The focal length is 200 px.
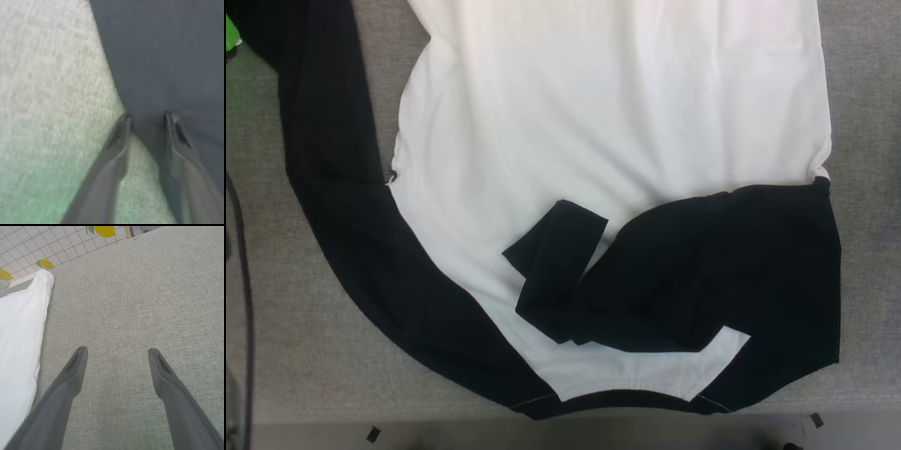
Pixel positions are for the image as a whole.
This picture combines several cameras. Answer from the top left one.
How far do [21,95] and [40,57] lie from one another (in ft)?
0.072

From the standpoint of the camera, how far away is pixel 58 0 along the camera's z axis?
0.108 metres

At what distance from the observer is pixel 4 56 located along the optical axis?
110 millimetres

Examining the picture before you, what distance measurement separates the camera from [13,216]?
107 mm

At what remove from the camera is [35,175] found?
0.349ft

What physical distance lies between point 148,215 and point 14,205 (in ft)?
0.221

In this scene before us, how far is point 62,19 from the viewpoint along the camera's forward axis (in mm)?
107

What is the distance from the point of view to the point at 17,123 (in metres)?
0.108

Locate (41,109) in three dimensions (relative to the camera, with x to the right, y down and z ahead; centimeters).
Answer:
(-3.5, -0.2, 10.7)

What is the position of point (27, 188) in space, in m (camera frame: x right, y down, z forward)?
(-0.042, 0.038, 0.107)

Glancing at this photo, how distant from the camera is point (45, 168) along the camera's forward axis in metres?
0.106

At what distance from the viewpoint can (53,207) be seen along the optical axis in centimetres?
10.5

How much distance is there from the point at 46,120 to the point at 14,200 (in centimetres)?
4.3

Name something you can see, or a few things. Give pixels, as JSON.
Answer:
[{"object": "long black sleeve", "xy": [206, 69]}]
